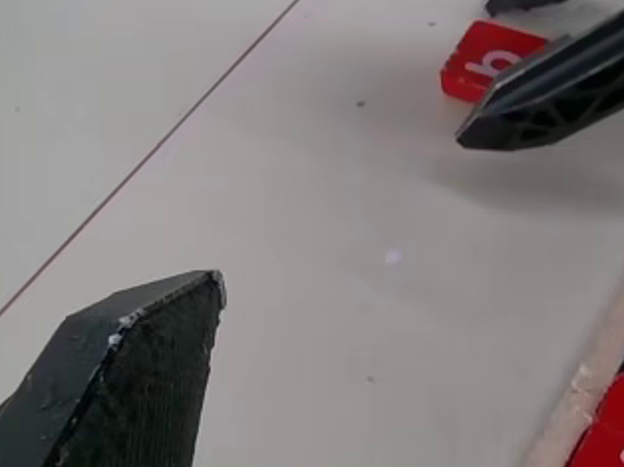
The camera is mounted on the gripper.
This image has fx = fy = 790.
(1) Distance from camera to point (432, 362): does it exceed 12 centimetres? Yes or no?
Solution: Yes.
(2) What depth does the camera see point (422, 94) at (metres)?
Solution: 0.253
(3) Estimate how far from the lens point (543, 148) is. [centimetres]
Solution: 22.9
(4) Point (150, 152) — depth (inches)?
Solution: 10.5
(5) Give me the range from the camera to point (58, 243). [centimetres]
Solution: 25.1
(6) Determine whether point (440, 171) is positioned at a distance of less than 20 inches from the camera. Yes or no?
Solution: Yes.
